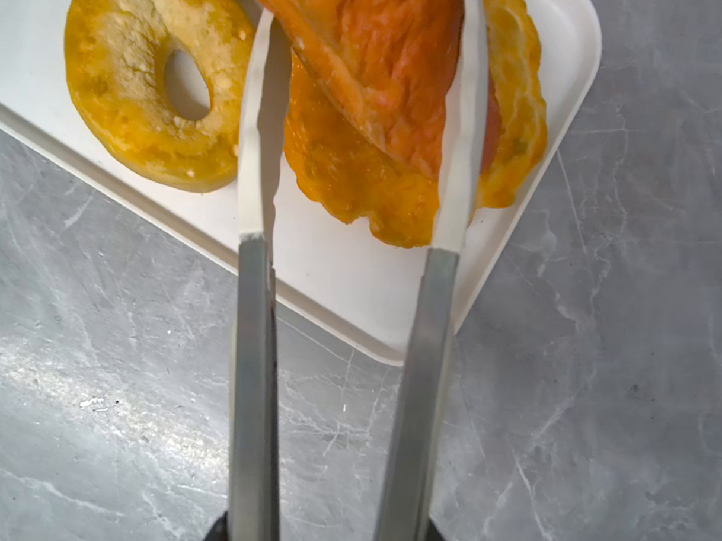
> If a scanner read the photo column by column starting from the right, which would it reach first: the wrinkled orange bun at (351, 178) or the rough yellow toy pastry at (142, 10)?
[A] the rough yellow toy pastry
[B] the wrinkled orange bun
B
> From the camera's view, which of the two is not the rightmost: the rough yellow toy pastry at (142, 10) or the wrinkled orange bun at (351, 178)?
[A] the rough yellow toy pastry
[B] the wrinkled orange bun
A
